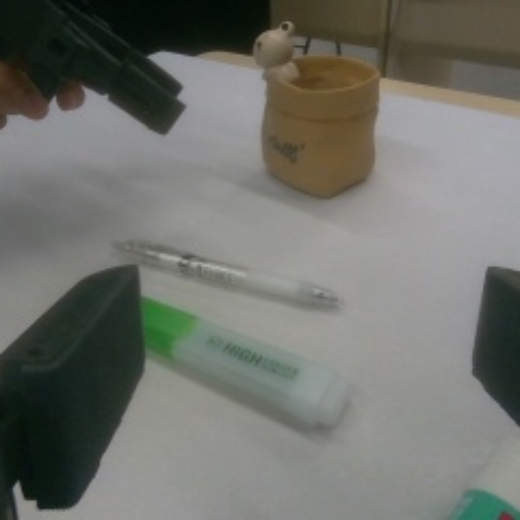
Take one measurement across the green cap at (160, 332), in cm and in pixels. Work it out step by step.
Real span ~ 2.2 cm
Edge pixels: (154, 350), (170, 307)
Span in the image = sqrt((170 - 154)**2 + (350 - 307)**2) = 46 px
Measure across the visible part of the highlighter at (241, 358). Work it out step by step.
Real span ~ 2.4 cm
Edge pixels: (229, 388), (250, 338)
Span in the image = sqrt((250 - 229)**2 + (388 - 338)**2) = 54 px
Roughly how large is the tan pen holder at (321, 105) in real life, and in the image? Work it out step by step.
Real span ~ 10.2 cm
Edge pixels: (314, 196), (324, 57)
Span in the image = sqrt((324 - 314)**2 + (196 - 57)**2) = 139 px
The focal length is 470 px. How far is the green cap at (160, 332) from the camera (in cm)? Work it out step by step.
Depth = focal length * real span / span in the image = 470 * 2.2 / 46 = 22.5 cm
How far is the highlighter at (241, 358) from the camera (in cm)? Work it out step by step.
Depth = focal length * real span / span in the image = 470 * 2.4 / 54 = 20.9 cm
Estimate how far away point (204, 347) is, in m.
0.22
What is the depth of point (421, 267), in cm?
26.9
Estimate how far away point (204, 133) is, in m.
0.43
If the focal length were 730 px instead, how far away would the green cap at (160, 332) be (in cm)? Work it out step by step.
Depth = focal length * real span / span in the image = 730 * 2.2 / 46 = 34.9 cm
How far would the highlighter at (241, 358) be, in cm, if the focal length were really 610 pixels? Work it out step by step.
Depth = focal length * real span / span in the image = 610 * 2.4 / 54 = 27.1 cm
